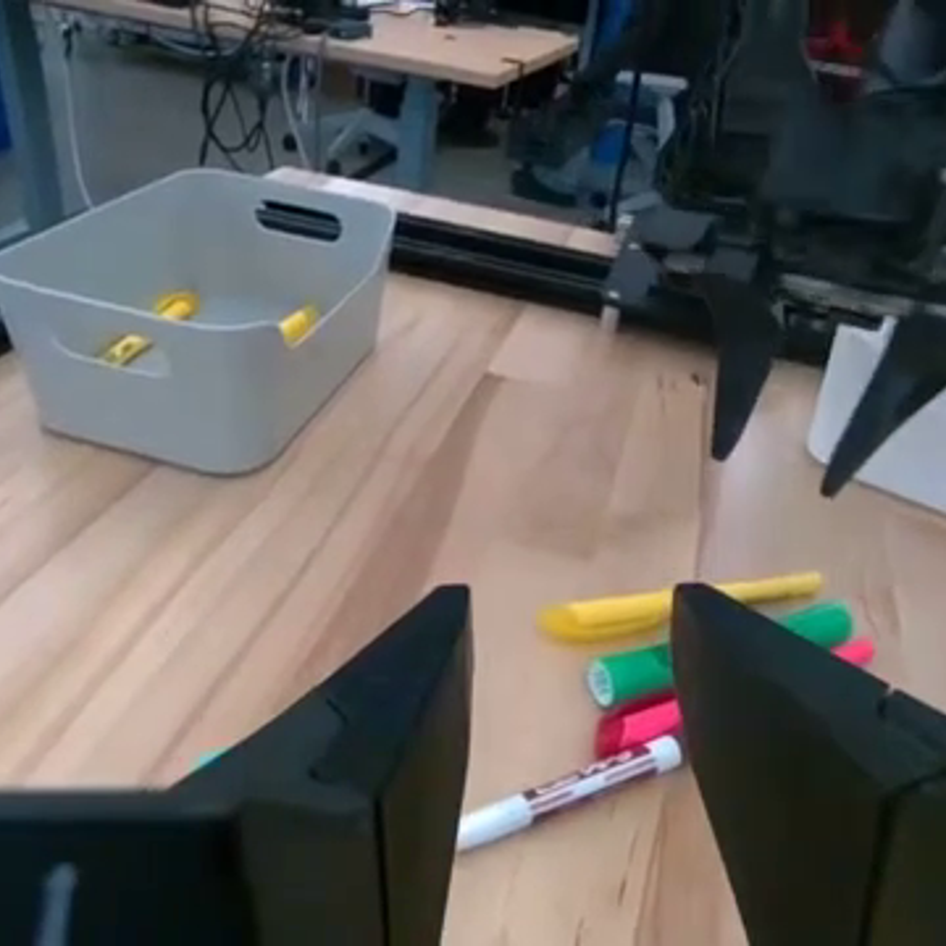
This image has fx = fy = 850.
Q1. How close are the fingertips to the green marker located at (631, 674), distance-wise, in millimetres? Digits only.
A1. 215

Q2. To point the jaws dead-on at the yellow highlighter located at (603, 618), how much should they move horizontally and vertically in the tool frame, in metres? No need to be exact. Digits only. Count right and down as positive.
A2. 0.03, 0.12

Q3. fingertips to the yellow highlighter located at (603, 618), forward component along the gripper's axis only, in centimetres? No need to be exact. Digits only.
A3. 22

